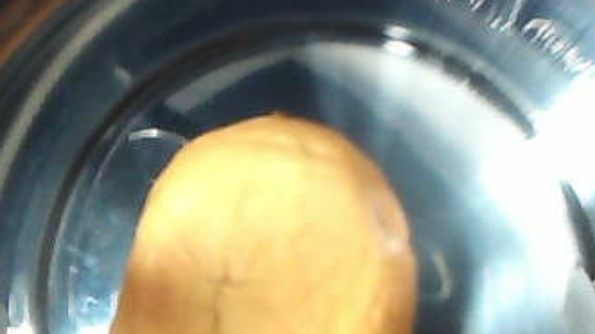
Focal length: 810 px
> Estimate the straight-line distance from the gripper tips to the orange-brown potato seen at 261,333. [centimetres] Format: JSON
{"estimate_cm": 0.8}
